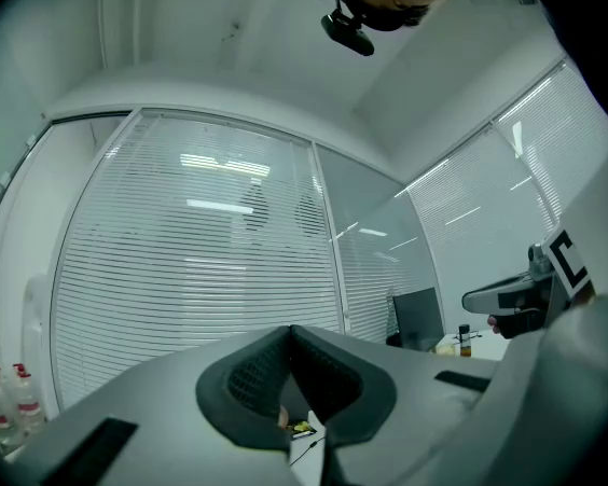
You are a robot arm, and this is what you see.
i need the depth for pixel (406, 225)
around 1.425 m
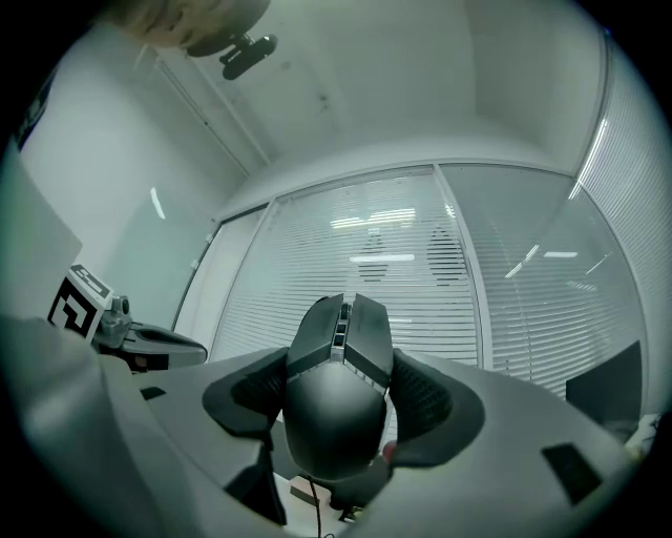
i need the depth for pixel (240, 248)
around 1.288 m
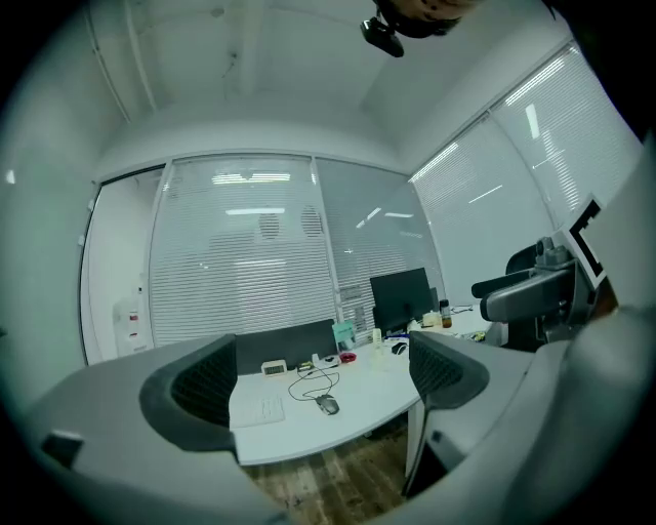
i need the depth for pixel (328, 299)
around 1.098 m
